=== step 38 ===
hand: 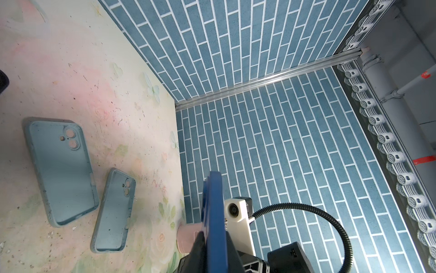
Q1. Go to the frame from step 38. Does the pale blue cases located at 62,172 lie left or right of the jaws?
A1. Left

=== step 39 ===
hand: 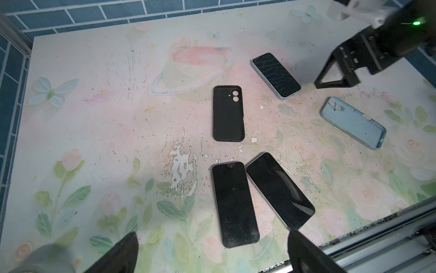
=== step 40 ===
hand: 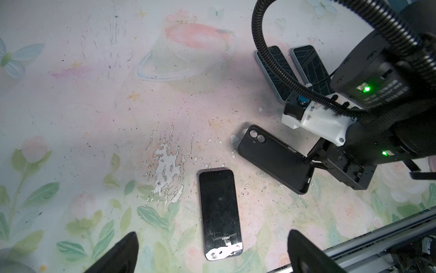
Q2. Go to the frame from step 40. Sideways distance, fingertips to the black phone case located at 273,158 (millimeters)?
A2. Right 132 millimeters

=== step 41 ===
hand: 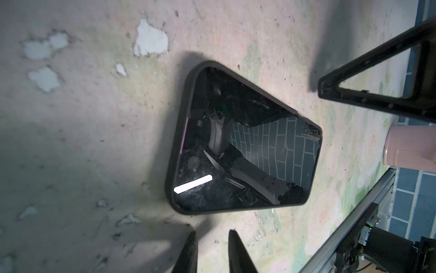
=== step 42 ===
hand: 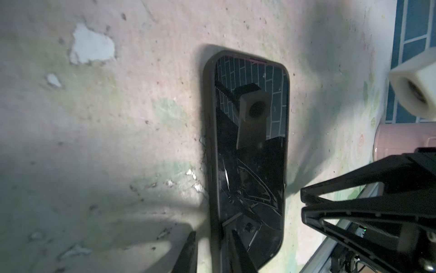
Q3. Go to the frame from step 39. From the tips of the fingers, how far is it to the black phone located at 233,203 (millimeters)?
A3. 218 millimeters

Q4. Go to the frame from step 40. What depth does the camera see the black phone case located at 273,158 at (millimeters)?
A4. 318 millimeters

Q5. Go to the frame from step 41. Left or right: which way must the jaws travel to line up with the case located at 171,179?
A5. Left

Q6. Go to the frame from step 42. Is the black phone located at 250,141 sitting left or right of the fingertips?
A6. Right

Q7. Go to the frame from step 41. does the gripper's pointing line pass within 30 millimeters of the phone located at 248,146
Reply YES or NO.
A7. NO

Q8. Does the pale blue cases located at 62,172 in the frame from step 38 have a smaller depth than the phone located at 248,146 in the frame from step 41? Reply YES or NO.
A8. NO

